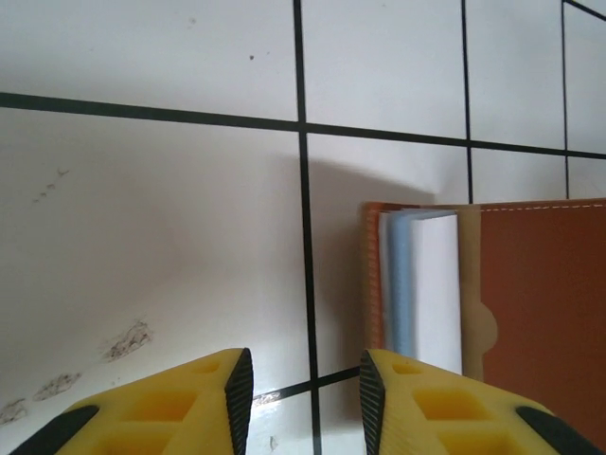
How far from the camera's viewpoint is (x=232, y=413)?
0.08m

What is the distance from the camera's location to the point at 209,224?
0.415 feet

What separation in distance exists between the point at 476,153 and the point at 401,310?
0.375ft

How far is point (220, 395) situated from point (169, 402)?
0.01 metres

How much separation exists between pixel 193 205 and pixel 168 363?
2.04 inches

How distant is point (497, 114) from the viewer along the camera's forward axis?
0.677 ft

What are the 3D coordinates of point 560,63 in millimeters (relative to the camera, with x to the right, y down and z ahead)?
(167, -108, 240)

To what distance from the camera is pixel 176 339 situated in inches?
4.76

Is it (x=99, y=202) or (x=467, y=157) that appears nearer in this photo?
(x=99, y=202)

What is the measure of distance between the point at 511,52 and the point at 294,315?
196 mm

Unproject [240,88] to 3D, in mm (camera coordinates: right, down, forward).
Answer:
(-21, -50, 132)

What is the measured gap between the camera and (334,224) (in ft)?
0.50

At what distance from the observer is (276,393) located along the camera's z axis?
0.14 m

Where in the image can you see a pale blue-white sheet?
(421, 284)

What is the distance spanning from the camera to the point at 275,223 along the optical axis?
139 millimetres

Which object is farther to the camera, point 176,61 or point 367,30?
point 367,30

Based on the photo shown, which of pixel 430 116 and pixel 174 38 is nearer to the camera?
pixel 174 38

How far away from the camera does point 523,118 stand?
8.60 inches
